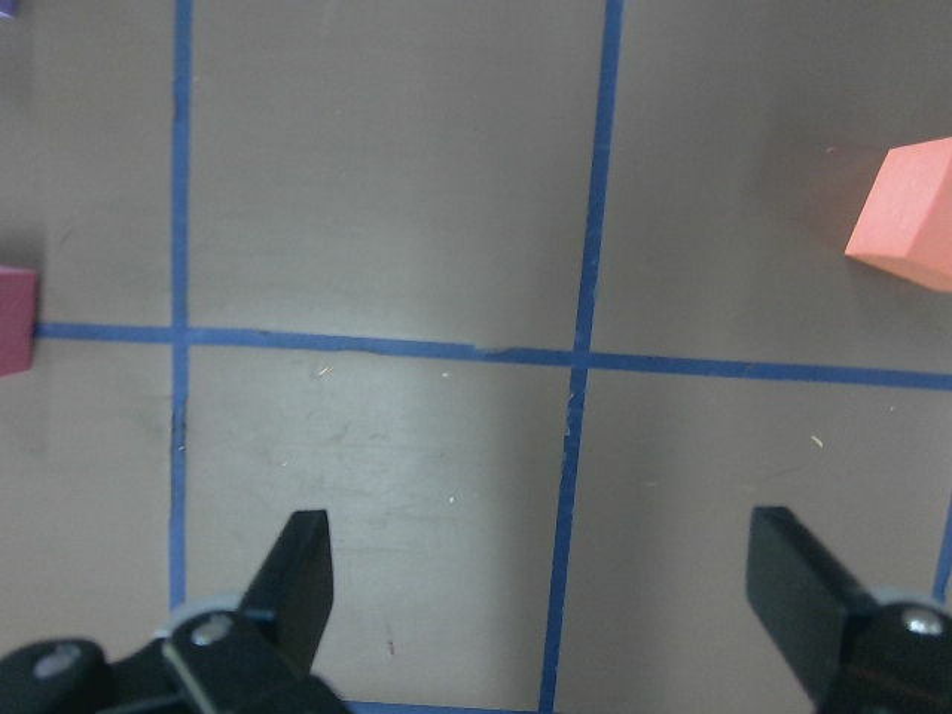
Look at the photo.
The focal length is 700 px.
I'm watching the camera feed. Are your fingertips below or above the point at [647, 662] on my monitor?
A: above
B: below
A
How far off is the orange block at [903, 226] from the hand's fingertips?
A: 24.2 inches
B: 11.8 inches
B
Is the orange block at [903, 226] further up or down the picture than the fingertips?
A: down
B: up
B
